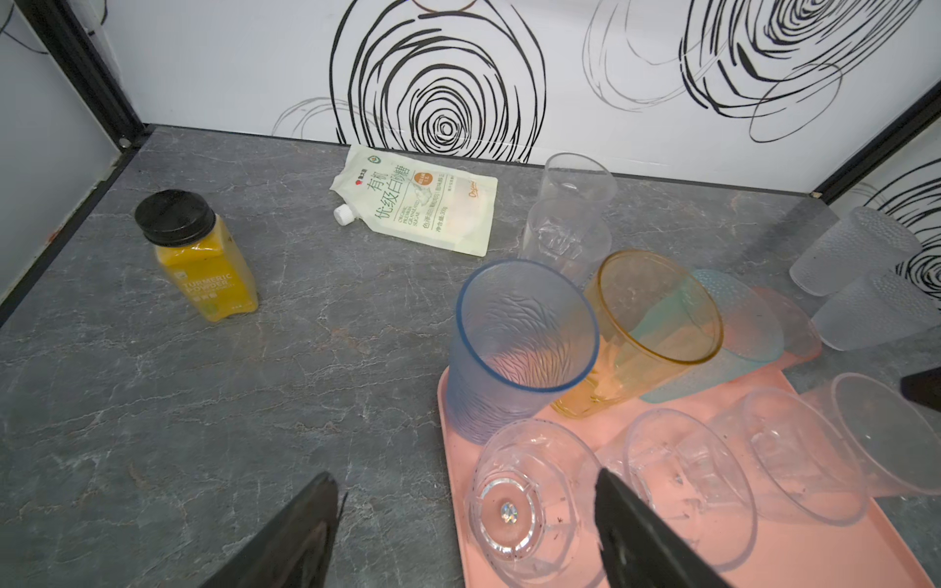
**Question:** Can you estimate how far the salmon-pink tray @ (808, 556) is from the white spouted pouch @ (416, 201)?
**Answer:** 49.5 centimetres

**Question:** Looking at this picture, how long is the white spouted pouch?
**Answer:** 20.3 centimetres

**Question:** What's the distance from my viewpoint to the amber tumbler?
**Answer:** 24.2 centimetres

